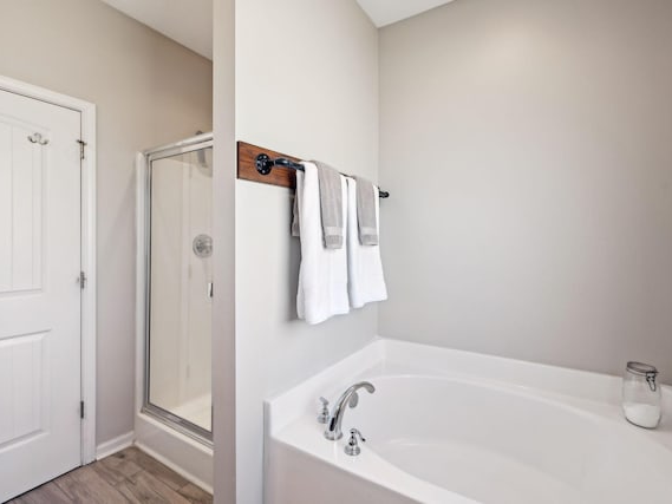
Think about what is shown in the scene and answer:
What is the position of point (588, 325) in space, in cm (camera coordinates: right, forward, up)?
(119, 145, -35)

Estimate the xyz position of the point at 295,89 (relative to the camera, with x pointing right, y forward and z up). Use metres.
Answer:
(-0.17, 1.40, 0.70)

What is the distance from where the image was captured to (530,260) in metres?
1.57

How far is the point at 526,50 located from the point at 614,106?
51 cm

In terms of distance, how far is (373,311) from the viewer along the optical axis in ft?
6.67

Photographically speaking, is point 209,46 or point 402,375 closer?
point 402,375

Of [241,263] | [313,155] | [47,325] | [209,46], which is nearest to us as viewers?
[241,263]

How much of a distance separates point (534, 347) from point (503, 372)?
0.67 feet

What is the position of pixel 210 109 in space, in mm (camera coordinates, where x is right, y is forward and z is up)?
(-1003, 2661, 1156)

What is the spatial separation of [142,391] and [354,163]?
1941 millimetres

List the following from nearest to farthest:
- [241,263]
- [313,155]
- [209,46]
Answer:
[241,263]
[313,155]
[209,46]

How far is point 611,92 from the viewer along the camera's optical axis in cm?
139

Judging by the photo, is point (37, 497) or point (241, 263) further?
point (37, 497)

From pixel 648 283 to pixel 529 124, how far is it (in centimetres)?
90

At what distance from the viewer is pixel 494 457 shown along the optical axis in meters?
1.52

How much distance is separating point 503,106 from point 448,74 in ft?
1.25

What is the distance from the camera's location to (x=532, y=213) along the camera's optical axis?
61.5 inches

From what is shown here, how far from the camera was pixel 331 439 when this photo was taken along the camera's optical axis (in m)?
1.20

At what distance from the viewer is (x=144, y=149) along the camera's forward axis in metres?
2.19

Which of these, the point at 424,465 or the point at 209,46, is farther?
the point at 209,46

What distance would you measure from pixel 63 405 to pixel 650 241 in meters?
3.03

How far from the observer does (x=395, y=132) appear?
198 cm

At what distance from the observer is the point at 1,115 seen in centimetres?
163
